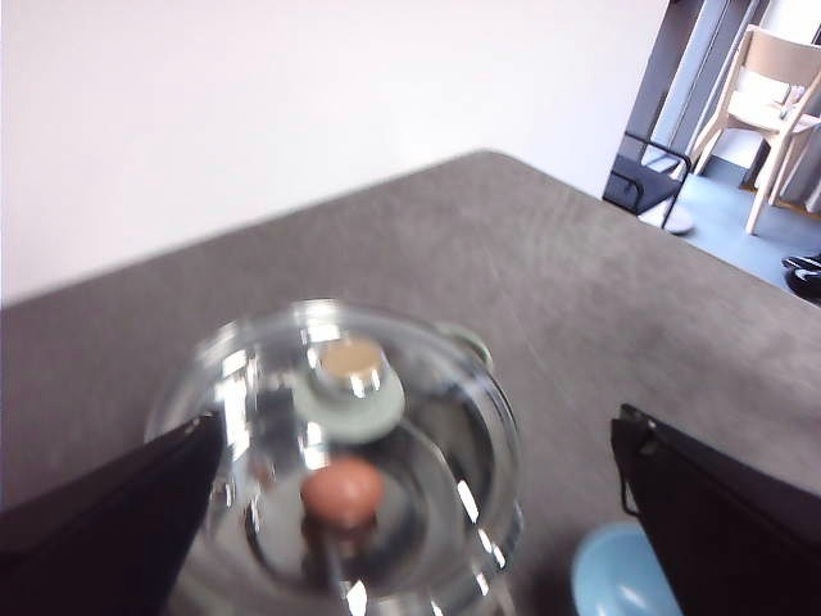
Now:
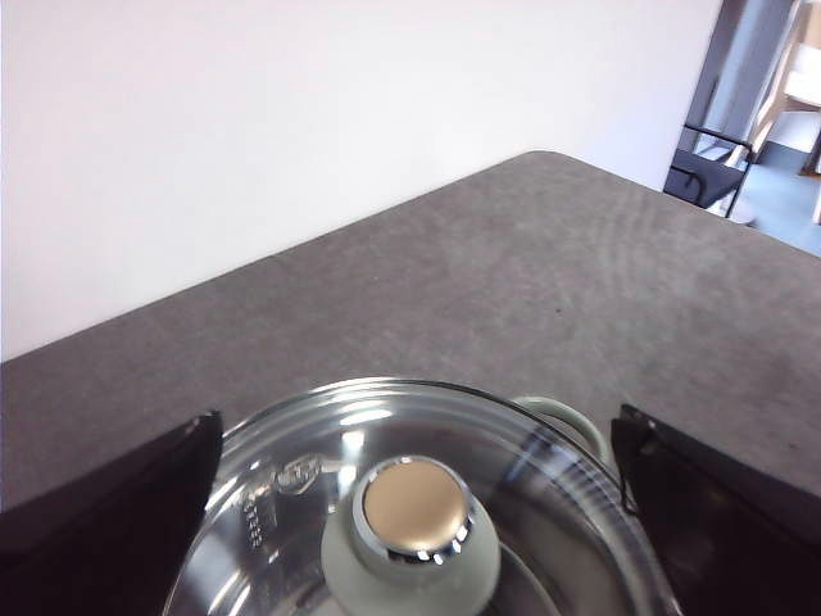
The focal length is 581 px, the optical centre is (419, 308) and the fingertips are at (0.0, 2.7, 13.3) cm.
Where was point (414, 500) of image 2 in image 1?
[351, 359]
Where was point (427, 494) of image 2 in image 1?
[359, 356]
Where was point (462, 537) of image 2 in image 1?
[378, 376]
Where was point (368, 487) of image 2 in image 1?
[325, 353]
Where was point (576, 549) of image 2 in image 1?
[456, 419]
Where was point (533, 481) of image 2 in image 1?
[432, 376]
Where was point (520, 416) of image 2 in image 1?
[431, 332]
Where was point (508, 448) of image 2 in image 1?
[419, 354]
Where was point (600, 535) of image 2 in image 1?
[473, 404]
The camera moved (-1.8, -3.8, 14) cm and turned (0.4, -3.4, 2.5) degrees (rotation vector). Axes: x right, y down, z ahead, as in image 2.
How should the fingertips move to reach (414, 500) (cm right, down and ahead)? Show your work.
Same point in image 1: (351, 359)
Lens distortion: small
With the camera's turn undone = (351, 359) rotated by (-0.4, 3.4, -2.5) degrees = (388, 365)
Parallax in y = 365 - 500 = -135 px
Pixels from centre = 365 - 308 = 57 px
Depth = (focal length * move down - pixels from centre * move ahead) / parallax = (581 * (-3.8) - 57 * 14) / (-135) = (-2207.8 - 798) / (-135) = -3005.8 / (-135) = 22.3 cm
Right of the camera = (x - centre x) * depth / focal length = (414 - 419) * 22.3 / 581 = -0.2 cm
Down from the camera = (y - centre y) * depth / focal length = (500 - 308) * 22.3 / 581 = 7.4 cm
From the fingertips = (right, down, depth) - fingertips = (-0.2, 7.4, 22.3) - (0.0, 2.7, 13.3) = (-0.2, 4.7, 9.0) cm
Between the fingers? no
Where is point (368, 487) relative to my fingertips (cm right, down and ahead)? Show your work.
Same point in image 1: (325, 353)
Lens distortion: small
With the camera's turn undone = (325, 353) rotated by (-0.4, 3.4, -2.5) degrees = (362, 360)
Parallax in y = 360 - 487 = -127 px
Pixels from centre = 360 - 308 = 52 px
Depth = (focal length * move down - pixels from centre * move ahead) / parallax = (581 * (-3.8) - 52 * 14) / (-127) = (-2207.8 - 728) / (-127) = -2935.8 / (-127) = 23.1 cm
Right of the camera = (x - centre x) * depth / focal length = (368 - 419) * 23.1 / 581 = -2.0 cm
Down from the camera = (y - centre y) * depth / focal length = (487 - 308) * 23.1 / 581 = 7.1 cm
From the fingertips = (right, down, depth) - fingertips = (-2.0, 7.1, 23.1) - (0.0, 2.7, 13.3) = (-2.0, 4.4, 9.8) cm
Between the fingers? no
